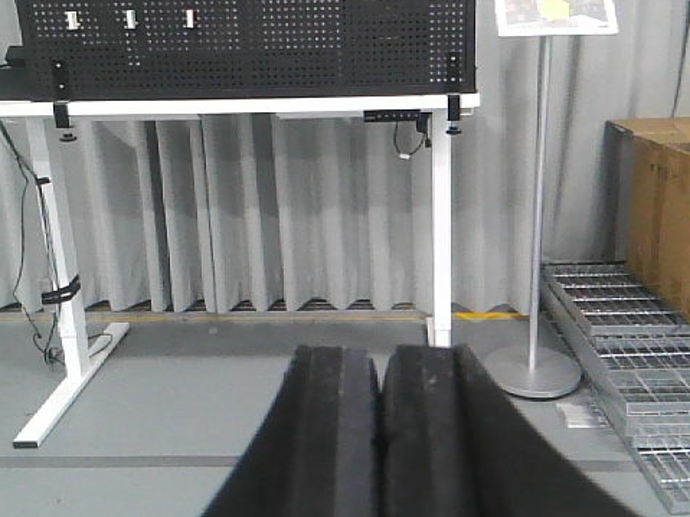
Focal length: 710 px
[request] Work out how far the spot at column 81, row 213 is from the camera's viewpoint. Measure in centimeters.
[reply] 244.5 centimeters
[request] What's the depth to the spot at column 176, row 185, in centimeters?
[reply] 235.2 centimeters
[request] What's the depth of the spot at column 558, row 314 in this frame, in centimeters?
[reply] 221.1 centimeters
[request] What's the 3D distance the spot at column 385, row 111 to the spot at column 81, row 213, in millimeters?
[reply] 1331 millimeters
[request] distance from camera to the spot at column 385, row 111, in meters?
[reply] 1.547 meters
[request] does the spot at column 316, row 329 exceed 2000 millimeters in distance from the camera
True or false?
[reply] true
